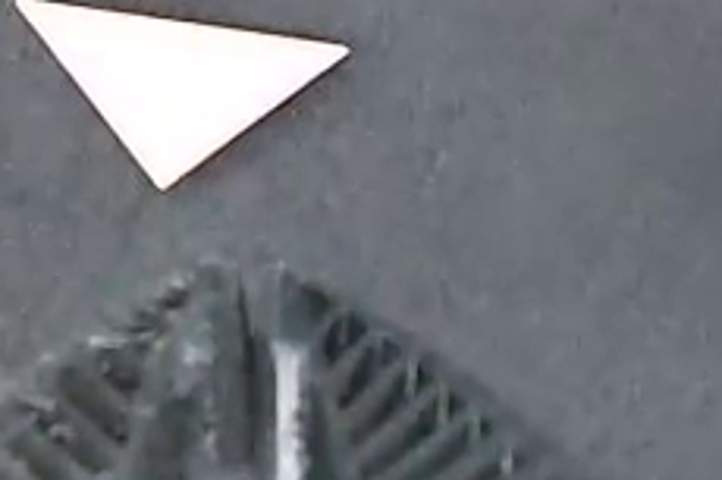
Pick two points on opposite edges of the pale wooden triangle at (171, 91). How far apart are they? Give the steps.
Physical size ≈ 2.6 cm
Edge pixels: (158, 186), (182, 21)
Size in the image = sqrt((182 - 158)^2 + (186 - 21)^2) = 167 px
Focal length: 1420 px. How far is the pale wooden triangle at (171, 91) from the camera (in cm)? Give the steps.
Depth = focal length * physical size / size in the image = 1420 * 2.6 / 167 = 22.1 cm
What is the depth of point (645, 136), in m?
0.235
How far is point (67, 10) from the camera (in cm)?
21.5
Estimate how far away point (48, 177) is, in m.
0.221
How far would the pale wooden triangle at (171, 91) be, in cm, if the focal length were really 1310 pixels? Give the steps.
Depth = focal length * physical size / size in the image = 1310 * 2.6 / 167 = 20.4 cm
